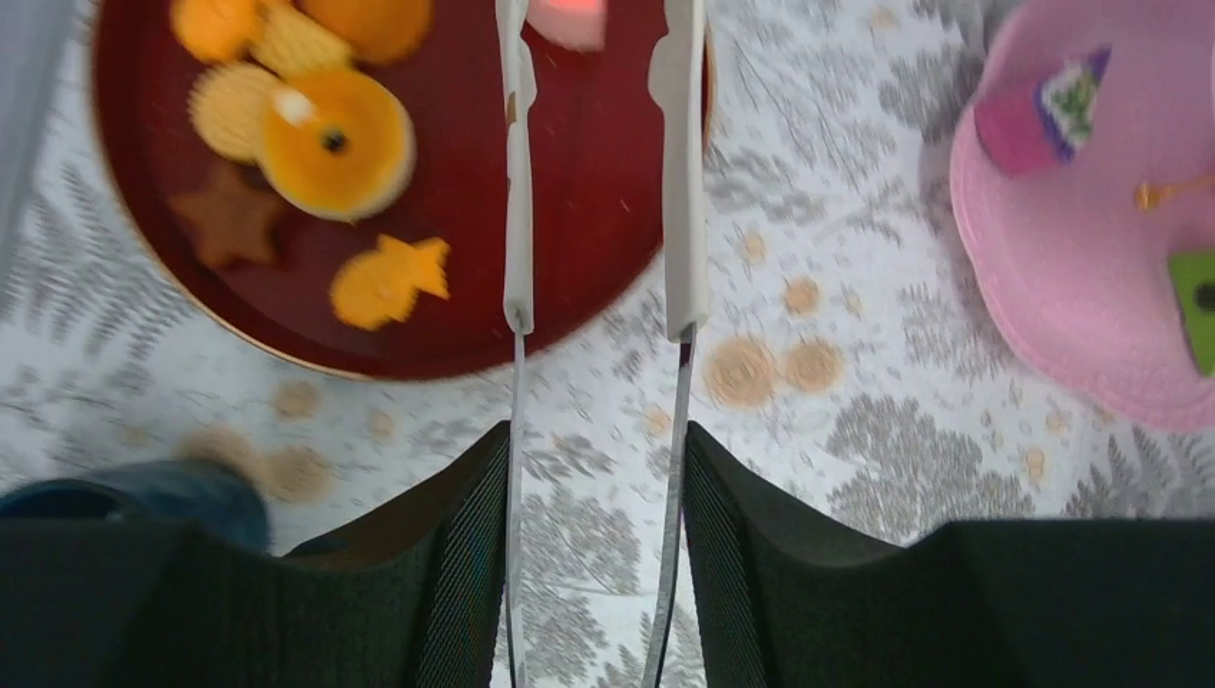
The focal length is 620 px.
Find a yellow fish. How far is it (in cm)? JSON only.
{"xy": [377, 285], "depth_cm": 30.3}
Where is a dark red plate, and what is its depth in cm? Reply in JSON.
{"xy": [596, 118], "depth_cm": 33.0}
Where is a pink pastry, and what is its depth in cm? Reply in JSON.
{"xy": [575, 32], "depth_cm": 31.6}
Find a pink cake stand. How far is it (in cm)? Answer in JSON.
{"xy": [1069, 251], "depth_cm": 34.9}
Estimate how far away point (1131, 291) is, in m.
0.351
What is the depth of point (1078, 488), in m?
0.350
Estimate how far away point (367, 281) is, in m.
0.301
